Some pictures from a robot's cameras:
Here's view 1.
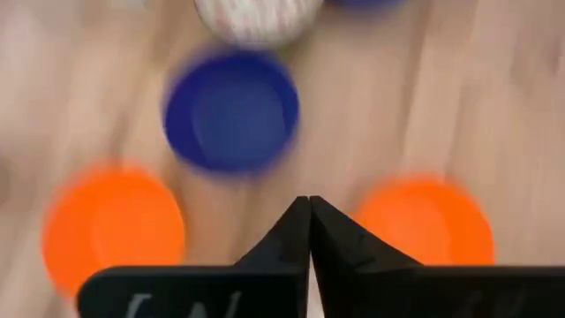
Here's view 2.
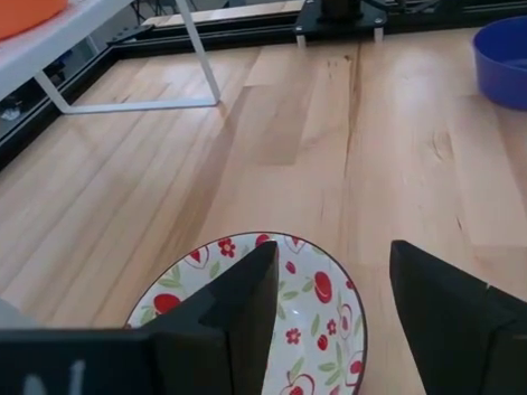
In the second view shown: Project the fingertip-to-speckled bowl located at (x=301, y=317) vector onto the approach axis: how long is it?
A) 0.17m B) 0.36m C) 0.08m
C)
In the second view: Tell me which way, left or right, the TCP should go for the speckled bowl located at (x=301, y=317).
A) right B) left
B)
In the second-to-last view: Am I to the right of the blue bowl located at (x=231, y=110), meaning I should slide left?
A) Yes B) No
A)
